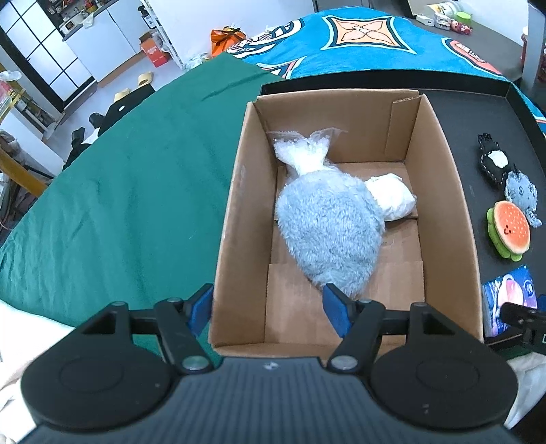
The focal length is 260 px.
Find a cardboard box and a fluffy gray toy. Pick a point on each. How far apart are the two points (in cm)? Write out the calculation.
Cardboard box: at (268, 309), depth: about 21.0 cm
Fluffy gray toy: at (328, 216), depth: about 15.7 cm
Offset in the image plane: about 8.5 cm
Depth offset = 21.0 - 15.7 = 5.3 cm
Total distance = sqrt(offset in the image plane^2 + depth offset^2) = sqrt(8.5^2 + 5.3^2) = 10.0 cm
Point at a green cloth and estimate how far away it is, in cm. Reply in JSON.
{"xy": [128, 225], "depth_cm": 32.2}
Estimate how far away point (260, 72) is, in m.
0.39
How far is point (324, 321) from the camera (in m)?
0.20
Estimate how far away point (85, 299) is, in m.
0.29
